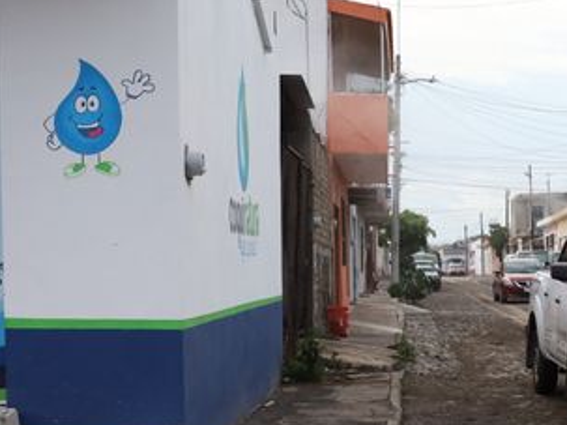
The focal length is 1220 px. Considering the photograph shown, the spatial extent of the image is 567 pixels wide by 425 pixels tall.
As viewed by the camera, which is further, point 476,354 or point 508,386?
point 476,354

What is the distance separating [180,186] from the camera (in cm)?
780

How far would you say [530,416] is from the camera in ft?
36.8

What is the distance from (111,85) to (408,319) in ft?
67.3

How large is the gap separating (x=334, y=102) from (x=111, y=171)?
16459 mm

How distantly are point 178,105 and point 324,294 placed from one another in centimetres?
1278

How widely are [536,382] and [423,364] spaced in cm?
353

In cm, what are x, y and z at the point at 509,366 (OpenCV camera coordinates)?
(310, 210, 1644)

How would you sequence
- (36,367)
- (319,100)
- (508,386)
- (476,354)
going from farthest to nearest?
(319,100)
(476,354)
(508,386)
(36,367)

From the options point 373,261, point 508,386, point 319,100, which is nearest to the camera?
point 508,386

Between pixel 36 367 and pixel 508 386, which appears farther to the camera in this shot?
pixel 508 386

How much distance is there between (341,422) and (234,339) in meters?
1.22

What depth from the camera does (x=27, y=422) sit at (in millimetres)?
7786

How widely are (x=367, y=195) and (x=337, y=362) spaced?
21350 millimetres

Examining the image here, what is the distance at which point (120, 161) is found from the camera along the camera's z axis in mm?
7782

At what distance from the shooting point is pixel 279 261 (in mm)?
13389

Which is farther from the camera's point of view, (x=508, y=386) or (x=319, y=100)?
(x=319, y=100)

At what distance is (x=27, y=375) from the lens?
25.6ft

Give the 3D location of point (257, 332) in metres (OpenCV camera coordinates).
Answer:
(-0.25, 1.13, 11.45)

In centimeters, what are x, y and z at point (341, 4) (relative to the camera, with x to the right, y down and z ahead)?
(123, -433, 2596)

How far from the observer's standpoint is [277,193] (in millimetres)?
13421

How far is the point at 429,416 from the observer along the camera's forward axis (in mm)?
11262

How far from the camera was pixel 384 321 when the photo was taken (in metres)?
24.4
